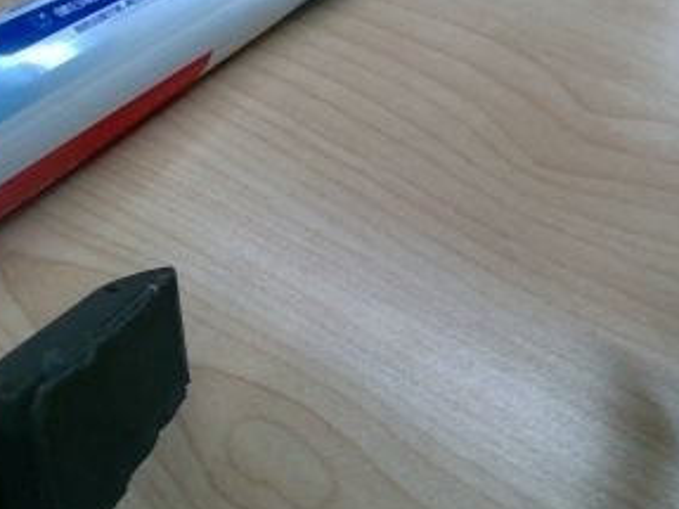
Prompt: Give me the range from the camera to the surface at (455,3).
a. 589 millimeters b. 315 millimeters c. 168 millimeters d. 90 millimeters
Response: c. 168 millimeters

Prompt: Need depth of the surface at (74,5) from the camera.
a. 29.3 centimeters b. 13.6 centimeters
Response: b. 13.6 centimeters

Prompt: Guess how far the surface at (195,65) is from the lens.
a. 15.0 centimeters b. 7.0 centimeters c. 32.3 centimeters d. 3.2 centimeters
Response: a. 15.0 centimeters

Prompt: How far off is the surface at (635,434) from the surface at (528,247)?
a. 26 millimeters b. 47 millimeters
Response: b. 47 millimeters

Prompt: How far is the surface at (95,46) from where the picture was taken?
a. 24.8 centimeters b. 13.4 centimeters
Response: b. 13.4 centimeters

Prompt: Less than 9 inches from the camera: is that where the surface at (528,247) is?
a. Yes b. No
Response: a. Yes

